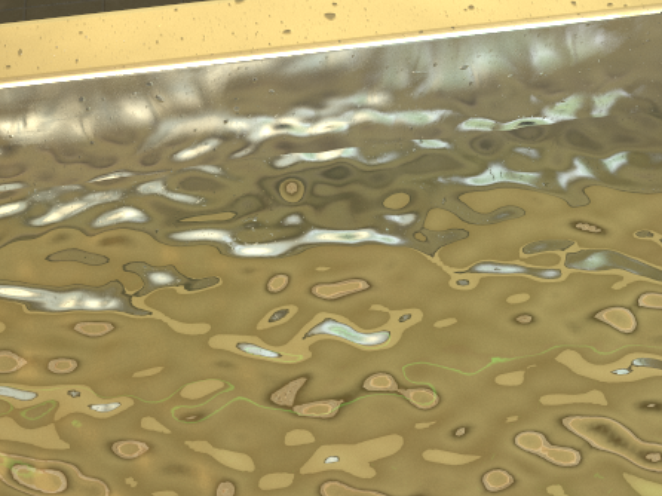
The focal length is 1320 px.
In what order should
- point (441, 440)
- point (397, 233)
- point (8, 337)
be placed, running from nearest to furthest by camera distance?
point (441, 440) → point (8, 337) → point (397, 233)

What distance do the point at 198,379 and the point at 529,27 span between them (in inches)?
16.7

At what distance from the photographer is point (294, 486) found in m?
0.93

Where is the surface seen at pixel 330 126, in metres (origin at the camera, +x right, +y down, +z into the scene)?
(0.00, -0.11, 1.19)

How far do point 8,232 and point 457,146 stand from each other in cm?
41

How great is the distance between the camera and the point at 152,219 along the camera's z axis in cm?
115

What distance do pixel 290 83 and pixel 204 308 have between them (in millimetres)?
222

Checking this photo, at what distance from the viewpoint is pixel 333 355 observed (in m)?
1.02

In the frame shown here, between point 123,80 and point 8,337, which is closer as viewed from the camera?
point 8,337

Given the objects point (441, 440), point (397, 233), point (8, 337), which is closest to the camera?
point (441, 440)

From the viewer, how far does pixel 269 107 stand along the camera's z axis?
1173mm

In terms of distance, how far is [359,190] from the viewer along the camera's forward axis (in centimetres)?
117

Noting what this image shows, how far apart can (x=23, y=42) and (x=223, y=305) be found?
0.31 m

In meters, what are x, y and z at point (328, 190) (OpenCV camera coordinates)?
(0.00, -0.05, 1.17)

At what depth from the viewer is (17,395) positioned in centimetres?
101

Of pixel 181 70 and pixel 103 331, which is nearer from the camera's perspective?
pixel 103 331

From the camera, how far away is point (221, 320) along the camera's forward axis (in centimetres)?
106

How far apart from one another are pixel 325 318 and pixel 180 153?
24 cm

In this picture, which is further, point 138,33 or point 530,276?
point 138,33

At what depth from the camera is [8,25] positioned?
1183 mm

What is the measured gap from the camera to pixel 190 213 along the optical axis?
45.6 inches

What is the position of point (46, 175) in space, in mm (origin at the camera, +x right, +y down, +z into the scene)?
(-258, -65, 1191)

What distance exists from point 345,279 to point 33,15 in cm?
168
